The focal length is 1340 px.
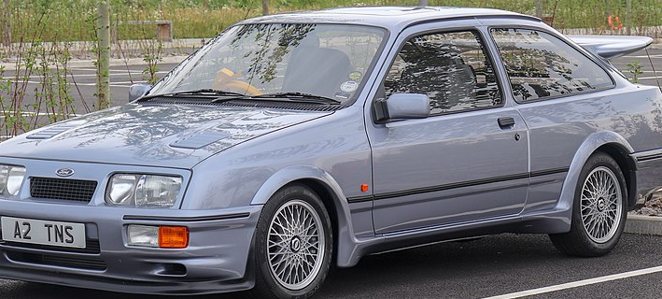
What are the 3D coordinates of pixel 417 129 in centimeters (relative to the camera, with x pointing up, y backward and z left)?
(11, -732, -47)

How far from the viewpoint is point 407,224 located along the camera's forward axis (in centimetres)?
728

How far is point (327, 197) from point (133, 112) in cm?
126

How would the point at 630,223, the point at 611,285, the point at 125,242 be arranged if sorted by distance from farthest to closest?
1. the point at 630,223
2. the point at 611,285
3. the point at 125,242

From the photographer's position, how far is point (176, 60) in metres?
31.0

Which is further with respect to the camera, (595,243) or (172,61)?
(172,61)

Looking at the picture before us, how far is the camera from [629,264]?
8.11m

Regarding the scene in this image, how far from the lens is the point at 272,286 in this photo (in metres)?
6.58

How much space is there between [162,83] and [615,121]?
285 cm

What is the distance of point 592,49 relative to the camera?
9.35 m

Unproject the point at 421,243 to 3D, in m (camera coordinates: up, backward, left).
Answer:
(-0.52, -7.43, -0.50)

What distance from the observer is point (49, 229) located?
6.41 meters

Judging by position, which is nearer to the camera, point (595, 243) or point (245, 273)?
point (245, 273)

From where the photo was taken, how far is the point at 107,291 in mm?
7118

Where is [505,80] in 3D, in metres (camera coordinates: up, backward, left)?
(0.41, -7.98, -1.04)

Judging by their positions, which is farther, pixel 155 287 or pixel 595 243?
pixel 595 243

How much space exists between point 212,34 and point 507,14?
3161 centimetres

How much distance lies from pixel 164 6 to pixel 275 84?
1732 inches

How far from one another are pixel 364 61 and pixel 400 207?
0.84 metres

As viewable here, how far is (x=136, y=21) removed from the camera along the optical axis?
3672cm

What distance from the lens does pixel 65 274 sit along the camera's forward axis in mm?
6492

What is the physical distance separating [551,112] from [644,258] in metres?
1.11

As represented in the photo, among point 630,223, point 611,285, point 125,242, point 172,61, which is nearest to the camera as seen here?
point 125,242
